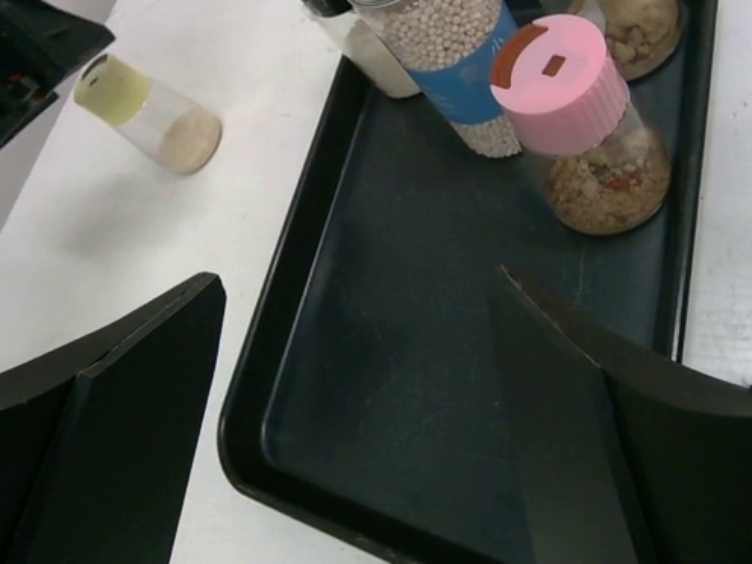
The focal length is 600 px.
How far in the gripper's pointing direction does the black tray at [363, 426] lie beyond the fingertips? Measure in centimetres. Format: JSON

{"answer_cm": 3.7}

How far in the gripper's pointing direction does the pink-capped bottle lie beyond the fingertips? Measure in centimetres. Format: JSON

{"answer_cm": 9.4}

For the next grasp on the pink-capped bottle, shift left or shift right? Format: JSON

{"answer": "right"}

